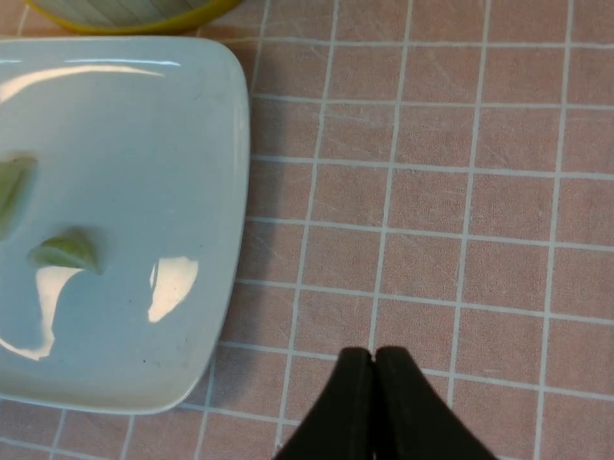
[request] If you stretched a string from the surface at (500, 138) straight to the plate @ (122, 127), how long would it be, in inches? Digits only.
[reply] 10
[request] If you stretched a string from the surface at (88, 177) straight to the surface at (534, 380), how long would it be, in inches? Digits only.
[reply] 12
[request] If you stretched a string from the surface at (550, 179) straight to the surface at (20, 378), how long would it be, in inches? Digits only.
[reply] 14
[request] If you stretched a string from the surface at (103, 253) straight to the surface at (477, 53), how long would it be, in inches? Digits only.
[reply] 11
